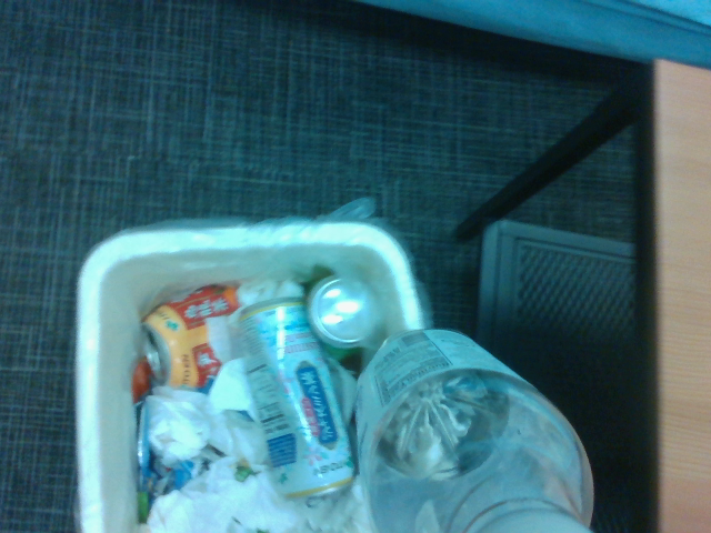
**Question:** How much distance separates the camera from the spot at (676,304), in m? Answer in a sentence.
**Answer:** Measured from the camera, the spot at (676,304) is 0.389 meters away.

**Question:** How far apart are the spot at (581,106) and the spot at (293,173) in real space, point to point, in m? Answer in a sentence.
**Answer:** The estimated distance from the spot at (293,173) to the spot at (581,106) is 0.355 meters.

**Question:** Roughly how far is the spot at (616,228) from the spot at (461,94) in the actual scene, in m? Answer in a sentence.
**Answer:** The spot at (616,228) and the spot at (461,94) sit about 0.242 meters from each other.

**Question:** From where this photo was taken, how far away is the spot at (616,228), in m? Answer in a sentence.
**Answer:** From the viewpoint of this photo, the spot at (616,228) is 0.804 meters away.

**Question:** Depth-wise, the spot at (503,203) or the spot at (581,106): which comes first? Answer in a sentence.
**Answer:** Of the spot at (503,203) and the spot at (581,106), the one in front from the camera's view is the spot at (503,203).

